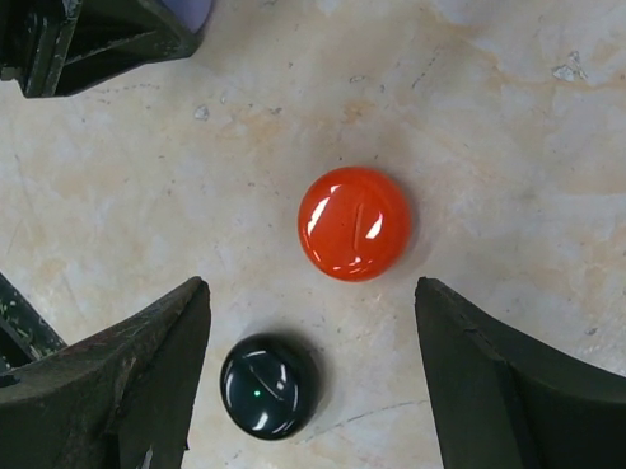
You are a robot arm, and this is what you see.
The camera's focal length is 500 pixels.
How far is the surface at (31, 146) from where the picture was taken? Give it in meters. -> 0.311 m
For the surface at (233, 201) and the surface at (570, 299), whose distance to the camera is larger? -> The surface at (233, 201)
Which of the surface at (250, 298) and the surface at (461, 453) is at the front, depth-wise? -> The surface at (461, 453)
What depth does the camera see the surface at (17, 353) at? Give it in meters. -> 0.325 m
